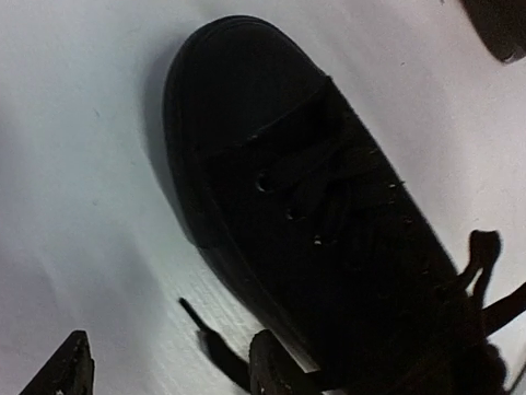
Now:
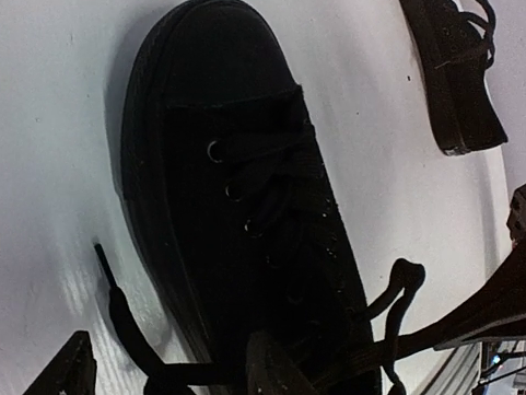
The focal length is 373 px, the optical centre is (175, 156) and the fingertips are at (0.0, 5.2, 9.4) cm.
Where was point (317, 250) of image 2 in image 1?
[392, 242]
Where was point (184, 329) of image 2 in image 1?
[288, 345]
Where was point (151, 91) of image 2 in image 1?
[186, 144]
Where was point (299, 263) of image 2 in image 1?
[376, 260]
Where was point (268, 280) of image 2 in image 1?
[352, 283]
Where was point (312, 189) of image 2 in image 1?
[372, 182]
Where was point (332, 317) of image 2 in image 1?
[422, 302]
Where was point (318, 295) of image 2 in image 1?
[403, 285]
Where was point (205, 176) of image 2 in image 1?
[262, 210]
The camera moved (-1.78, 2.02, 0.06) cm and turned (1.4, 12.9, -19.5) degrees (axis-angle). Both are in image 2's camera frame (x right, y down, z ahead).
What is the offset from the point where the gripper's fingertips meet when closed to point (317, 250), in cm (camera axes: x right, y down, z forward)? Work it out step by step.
Same point in image 1: (392, 242)
Lens distortion: too large to triangulate
Depth by eye ≈ 13.7 cm
Right of the camera ≈ 5.6 cm
Down from the camera ≈ 3.7 cm
Offset = (right, down, depth) − fingertips = (5.6, 3.7, 13.7) − (0.0, 5.2, 9.4) = (5.6, -1.5, 4.3) cm
Is that point where the fingertips would close? no
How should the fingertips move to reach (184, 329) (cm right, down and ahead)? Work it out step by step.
Same point in image 1: (288, 345)
Lens distortion: too large to triangulate
Depth by eye ≈ 15.0 cm
Right of the camera ≈ 0.4 cm
Down from the camera ≈ 7.5 cm
Offset = (right, down, depth) − fingertips = (0.4, 7.5, 15.0) − (0.0, 5.2, 9.4) = (0.4, 2.3, 5.6) cm
Is that point where the fingertips would close? no
